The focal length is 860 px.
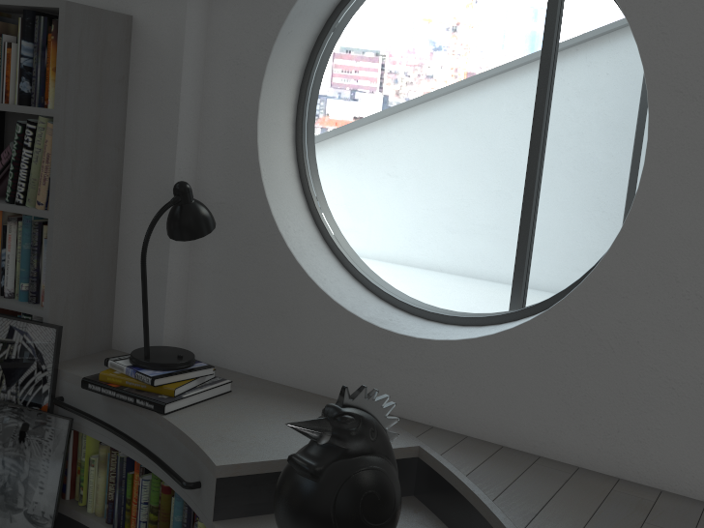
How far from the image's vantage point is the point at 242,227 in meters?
3.39

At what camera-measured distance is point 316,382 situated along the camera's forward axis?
3.28 m

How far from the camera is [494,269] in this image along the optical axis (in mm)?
23039

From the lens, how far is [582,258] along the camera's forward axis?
1531 inches

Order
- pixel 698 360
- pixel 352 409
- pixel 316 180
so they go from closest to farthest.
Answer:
pixel 352 409 < pixel 698 360 < pixel 316 180

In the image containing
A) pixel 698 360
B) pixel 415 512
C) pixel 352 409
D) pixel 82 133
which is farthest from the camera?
pixel 82 133

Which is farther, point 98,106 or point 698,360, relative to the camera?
point 98,106

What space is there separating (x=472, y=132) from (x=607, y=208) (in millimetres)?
17625

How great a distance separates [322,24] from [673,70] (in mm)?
1439

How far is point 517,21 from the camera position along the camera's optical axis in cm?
3345

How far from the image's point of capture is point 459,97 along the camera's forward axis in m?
23.0

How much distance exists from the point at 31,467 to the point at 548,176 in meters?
37.7

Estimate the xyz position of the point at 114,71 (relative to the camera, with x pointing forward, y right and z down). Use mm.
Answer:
(3363, -929, -756)

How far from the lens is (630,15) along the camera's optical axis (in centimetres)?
258

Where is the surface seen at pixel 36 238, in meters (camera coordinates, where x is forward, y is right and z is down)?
(3.34, -1.22, -0.10)

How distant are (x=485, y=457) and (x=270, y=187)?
1.32m

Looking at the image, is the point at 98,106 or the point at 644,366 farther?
the point at 98,106

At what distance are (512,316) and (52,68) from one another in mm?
1926

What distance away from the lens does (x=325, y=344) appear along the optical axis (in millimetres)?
3240

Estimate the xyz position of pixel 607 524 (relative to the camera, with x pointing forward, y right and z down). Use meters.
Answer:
(2.38, 0.71, 0.72)

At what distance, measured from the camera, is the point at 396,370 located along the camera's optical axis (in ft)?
10.2

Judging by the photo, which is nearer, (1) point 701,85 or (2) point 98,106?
(1) point 701,85

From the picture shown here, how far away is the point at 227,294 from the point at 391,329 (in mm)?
733
